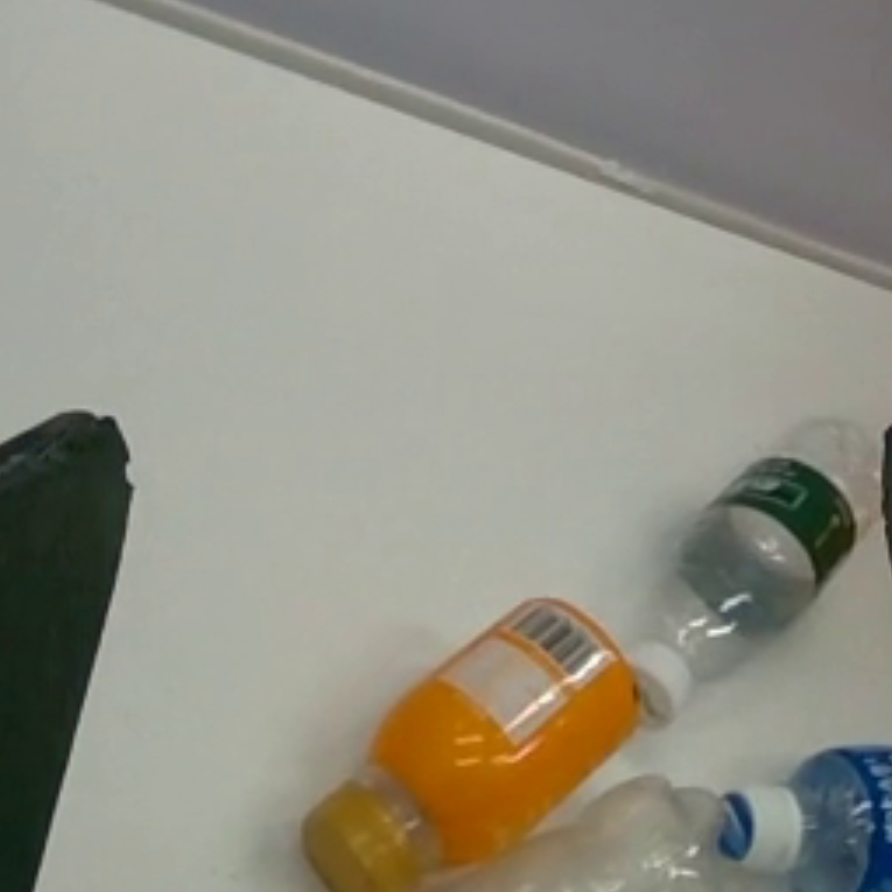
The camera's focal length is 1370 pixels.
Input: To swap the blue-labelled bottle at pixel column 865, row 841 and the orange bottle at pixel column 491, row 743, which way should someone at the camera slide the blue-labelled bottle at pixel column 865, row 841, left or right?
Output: left
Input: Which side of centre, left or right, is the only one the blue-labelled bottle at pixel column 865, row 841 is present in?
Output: right
